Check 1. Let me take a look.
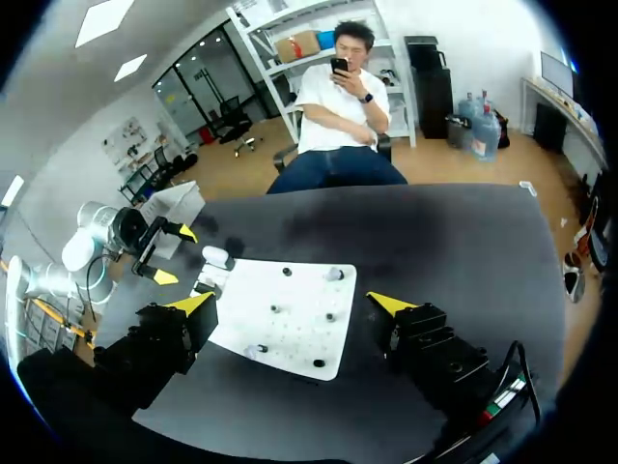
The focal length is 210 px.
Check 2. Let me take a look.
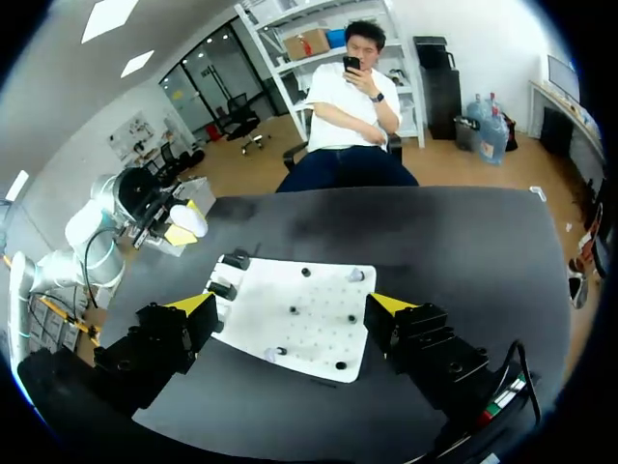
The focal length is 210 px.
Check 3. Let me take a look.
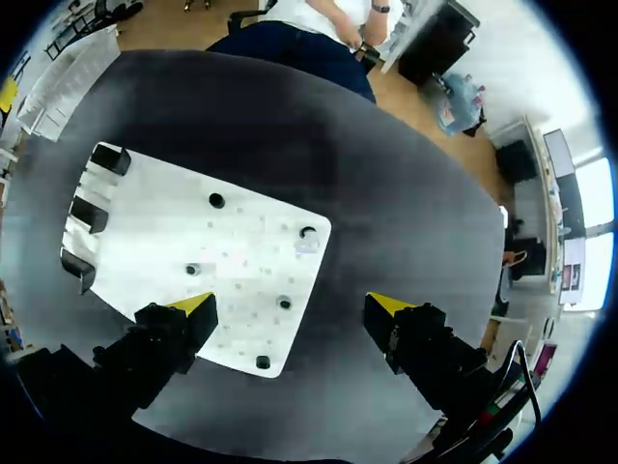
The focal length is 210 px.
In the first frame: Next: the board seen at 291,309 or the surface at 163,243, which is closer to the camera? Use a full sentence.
Of the board seen at 291,309 and the surface at 163,243, the camera is closer to the board seen at 291,309.
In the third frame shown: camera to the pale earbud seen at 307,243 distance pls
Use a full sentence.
The camera sees the pale earbud seen at 307,243 at a depth of 175 mm.
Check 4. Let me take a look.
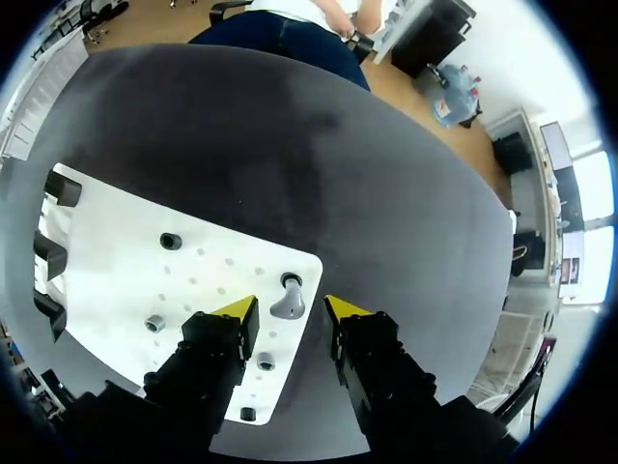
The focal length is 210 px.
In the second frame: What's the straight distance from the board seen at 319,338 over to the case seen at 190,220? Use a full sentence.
Going straight from the board seen at 319,338 to the case seen at 190,220 covers 220 mm.
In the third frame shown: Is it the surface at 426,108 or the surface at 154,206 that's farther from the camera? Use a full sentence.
Between the surface at 426,108 and the surface at 154,206, the one lying at greater depth is the surface at 426,108.
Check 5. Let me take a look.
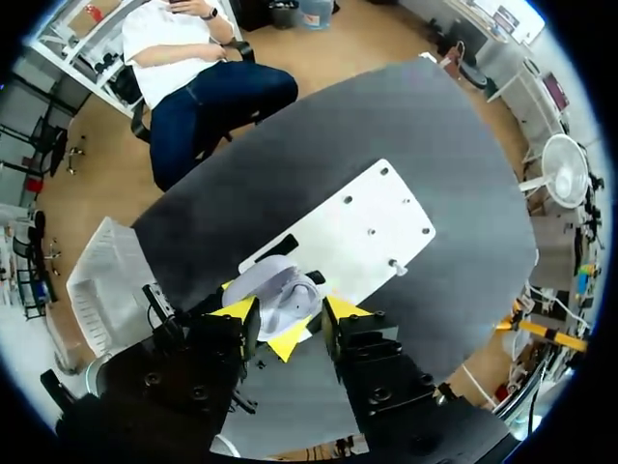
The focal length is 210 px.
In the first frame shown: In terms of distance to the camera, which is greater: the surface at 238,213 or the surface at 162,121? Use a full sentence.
Looking at the surface at 238,213 and the surface at 162,121, the one further back is the surface at 162,121.
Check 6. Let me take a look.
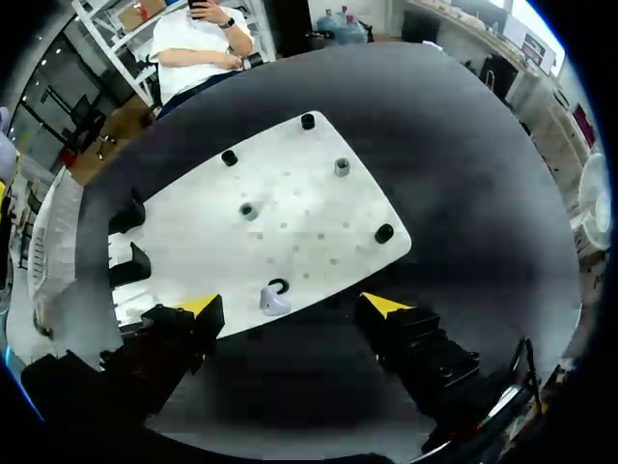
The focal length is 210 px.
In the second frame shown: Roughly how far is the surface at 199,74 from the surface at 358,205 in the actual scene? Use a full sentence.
The real-world distance between the surface at 199,74 and the surface at 358,205 is approximately 4291 mm.
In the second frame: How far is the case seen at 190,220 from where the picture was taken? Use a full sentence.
The case seen at 190,220 has a depth from the camera of 233 mm.
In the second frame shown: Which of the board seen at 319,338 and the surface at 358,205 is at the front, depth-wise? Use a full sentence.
Comparing the board seen at 319,338 with the surface at 358,205, the nearer to the camera is the board seen at 319,338.
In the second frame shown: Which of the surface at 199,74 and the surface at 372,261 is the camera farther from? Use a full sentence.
Checking the surface at 199,74 against the surface at 372,261, the farther from the camera turns out to be the surface at 199,74.
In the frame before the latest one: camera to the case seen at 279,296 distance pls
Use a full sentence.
The distance between the camera and the case seen at 279,296 comes out to 108 mm.
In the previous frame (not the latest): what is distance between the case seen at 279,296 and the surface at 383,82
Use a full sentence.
Taking depth into account, the case seen at 279,296 and the surface at 383,82 are 445 mm apart.
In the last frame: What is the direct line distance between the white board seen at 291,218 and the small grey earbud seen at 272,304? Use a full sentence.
The 3D distance between the white board seen at 291,218 and the small grey earbud seen at 272,304 comes to 67 mm.
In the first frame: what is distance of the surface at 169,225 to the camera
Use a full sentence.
The distance from the camera to the surface at 169,225 is 362 mm.
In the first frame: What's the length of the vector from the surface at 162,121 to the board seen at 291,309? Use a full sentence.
The actual distance between the surface at 162,121 and the board seen at 291,309 is close to 4838 mm.
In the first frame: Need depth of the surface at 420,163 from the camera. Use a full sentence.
Along the camera's viewing axis, the surface at 420,163 is 1385 mm out.
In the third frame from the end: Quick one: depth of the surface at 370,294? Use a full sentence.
Looking through the camera, the surface at 370,294 is about 147 mm away.
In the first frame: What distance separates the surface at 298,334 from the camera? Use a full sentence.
The depth of the surface at 298,334 is 237 mm.
